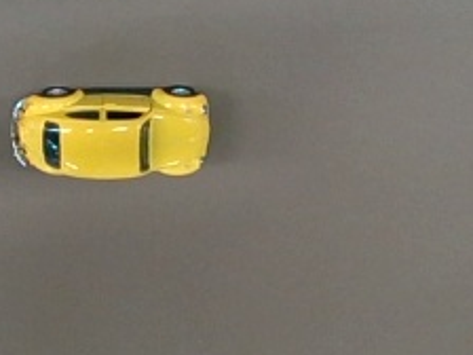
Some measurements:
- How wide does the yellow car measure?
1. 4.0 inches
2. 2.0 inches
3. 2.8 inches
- 2.
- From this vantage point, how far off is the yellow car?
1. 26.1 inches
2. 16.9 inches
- 2.
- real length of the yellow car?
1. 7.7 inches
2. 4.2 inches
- 2.
